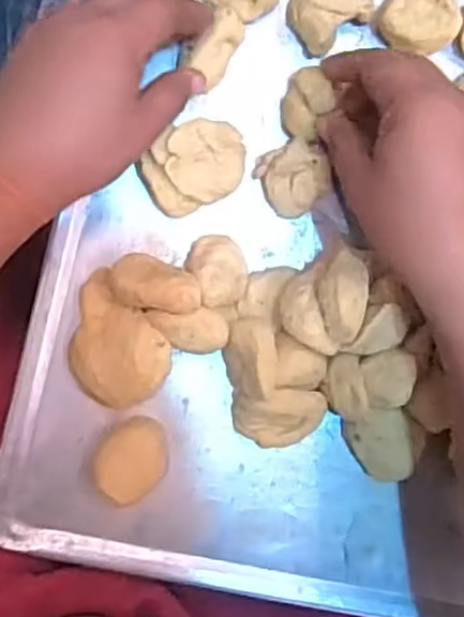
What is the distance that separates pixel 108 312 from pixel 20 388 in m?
0.06

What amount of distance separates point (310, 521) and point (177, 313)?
0.14 meters

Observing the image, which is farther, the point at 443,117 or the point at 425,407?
the point at 425,407

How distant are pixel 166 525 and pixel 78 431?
7.1 cm

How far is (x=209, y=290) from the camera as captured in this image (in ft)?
1.21

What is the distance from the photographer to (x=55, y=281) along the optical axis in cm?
37.8

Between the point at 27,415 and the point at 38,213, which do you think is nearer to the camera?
the point at 38,213

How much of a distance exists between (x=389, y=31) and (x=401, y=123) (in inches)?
3.68

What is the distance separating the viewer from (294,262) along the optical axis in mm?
398

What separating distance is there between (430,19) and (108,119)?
192mm

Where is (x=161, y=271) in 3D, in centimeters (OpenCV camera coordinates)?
(-3.6, -2.0, 36.1)

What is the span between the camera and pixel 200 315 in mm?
367

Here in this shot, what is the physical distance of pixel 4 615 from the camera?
380mm

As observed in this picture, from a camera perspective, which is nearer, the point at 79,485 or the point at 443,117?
the point at 443,117

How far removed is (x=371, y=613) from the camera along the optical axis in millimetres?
414

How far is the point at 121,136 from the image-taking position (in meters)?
0.31

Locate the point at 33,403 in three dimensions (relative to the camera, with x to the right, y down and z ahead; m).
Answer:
(-0.105, 0.049, 0.380)

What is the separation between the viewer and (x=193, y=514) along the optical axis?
399 millimetres

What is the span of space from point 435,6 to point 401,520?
0.28m

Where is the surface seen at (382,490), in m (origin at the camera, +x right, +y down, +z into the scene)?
(0.084, 0.101, 0.411)

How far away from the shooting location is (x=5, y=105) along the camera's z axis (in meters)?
0.31
